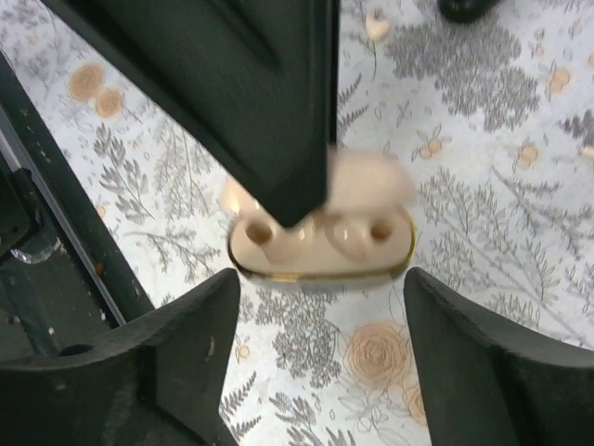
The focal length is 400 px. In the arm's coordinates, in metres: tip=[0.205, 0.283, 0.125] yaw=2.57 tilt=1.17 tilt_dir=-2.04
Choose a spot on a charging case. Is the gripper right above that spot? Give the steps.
Charging case: at (297, 247)
Spot straight below the gripper: (320, 276)
Gap right in the image ≈ 0.007 m (as if seen from straight overhead; perspective puts the point's pixel left of the landing spot)
Gap up in the image ≈ 0.000 m
Image right, in the arm's axes = (cos(yaw), sin(yaw)) = (cos(2.57), sin(2.57)) = (-0.841, 0.541)
Image up, in the arm's axes = (-sin(yaw), cos(yaw)) = (-0.541, -0.841)
Move = gap right × image right + gap up × image up = 0.007 × (-0.841, 0.541) + 0.000 × (-0.541, -0.841) = (-0.006, 0.004) m
Goal = tip + move = (0.205, 0.283) + (-0.006, 0.004) = (0.199, 0.287) m
Distance to move = √((-0.006)² + 0.004²) = 0.007 m
Lined up (within 0.02 m)? 0.007 < 0.02, so yes
